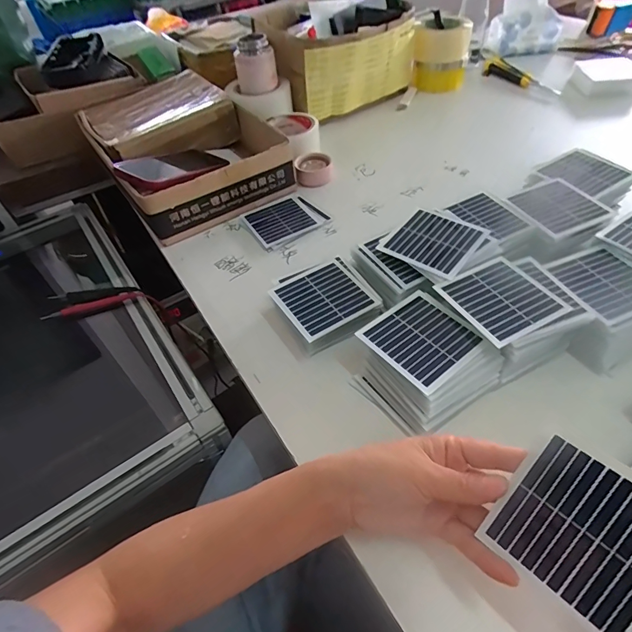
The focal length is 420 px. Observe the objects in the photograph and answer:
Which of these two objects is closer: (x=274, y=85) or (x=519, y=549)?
(x=519, y=549)

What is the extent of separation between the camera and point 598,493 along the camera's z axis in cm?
24.6

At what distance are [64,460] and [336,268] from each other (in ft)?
2.844

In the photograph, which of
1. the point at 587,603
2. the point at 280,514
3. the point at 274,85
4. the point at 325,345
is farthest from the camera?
the point at 274,85

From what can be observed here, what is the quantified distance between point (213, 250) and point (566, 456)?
18.21 inches

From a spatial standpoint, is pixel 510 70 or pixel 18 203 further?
pixel 510 70

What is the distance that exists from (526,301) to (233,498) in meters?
0.315

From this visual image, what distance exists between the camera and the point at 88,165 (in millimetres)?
801

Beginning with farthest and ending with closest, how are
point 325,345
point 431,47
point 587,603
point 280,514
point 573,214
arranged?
point 431,47
point 573,214
point 325,345
point 280,514
point 587,603

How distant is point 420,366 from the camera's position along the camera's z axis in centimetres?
36.6

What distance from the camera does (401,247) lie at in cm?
45.6

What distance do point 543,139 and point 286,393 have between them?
0.682 metres

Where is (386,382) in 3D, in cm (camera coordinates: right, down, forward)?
(6.5, 6.1, 38.2)

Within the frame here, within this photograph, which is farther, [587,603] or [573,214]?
[573,214]

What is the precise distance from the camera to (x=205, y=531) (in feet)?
1.005

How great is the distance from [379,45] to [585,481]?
78.3 centimetres

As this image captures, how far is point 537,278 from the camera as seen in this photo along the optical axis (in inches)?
16.59

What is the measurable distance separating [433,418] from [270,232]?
1.133 ft

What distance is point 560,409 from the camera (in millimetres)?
365

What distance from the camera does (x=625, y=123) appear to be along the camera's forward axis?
79.1 centimetres

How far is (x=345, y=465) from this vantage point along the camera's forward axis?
0.300 metres

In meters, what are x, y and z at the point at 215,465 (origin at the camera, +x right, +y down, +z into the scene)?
(-0.113, 0.169, 0.469)

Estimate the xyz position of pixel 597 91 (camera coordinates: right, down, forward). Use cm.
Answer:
(54.5, -43.4, 80.9)
